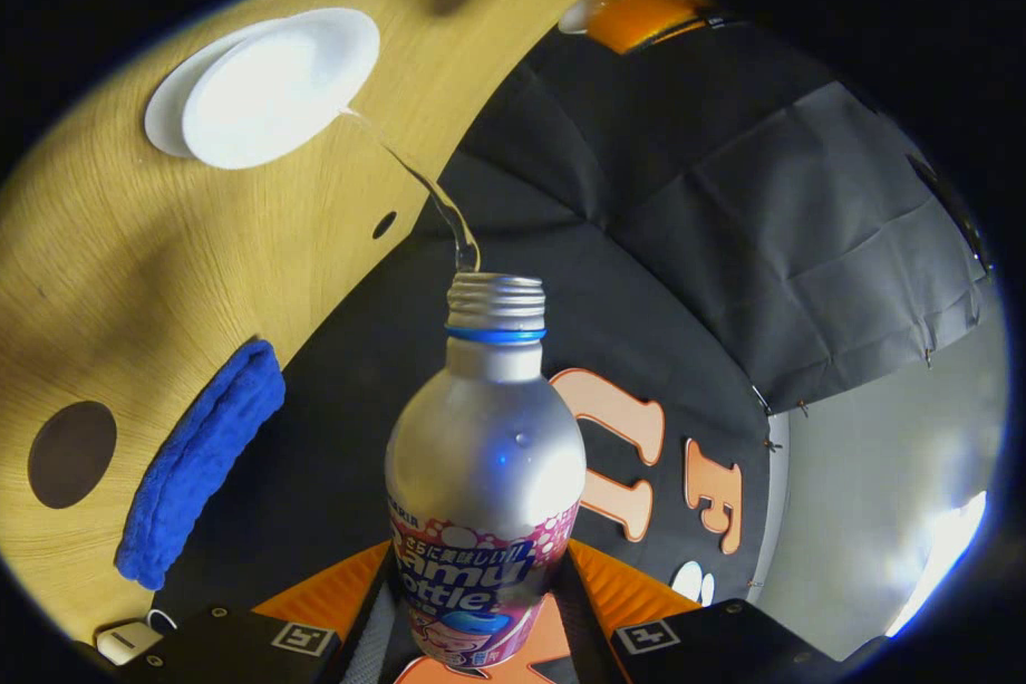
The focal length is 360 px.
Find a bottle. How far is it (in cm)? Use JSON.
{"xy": [486, 469], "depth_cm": 8.6}
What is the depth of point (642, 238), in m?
0.740
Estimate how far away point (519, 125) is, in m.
0.559
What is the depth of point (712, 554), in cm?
62.2
